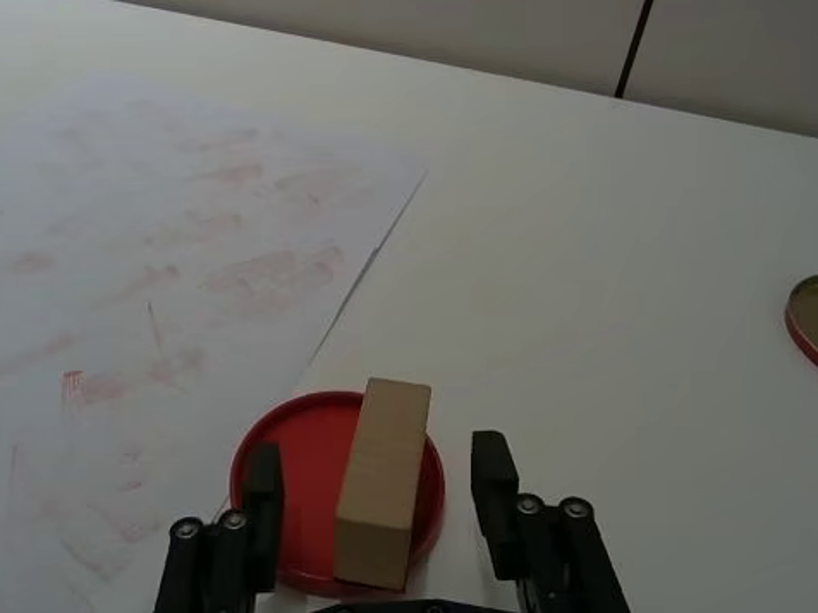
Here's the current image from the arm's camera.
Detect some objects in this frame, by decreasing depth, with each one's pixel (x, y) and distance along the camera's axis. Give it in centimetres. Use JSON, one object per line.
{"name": "red round lid", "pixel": [313, 433], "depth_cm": 22.4}
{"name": "wooden block", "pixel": [375, 507], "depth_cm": 14.5}

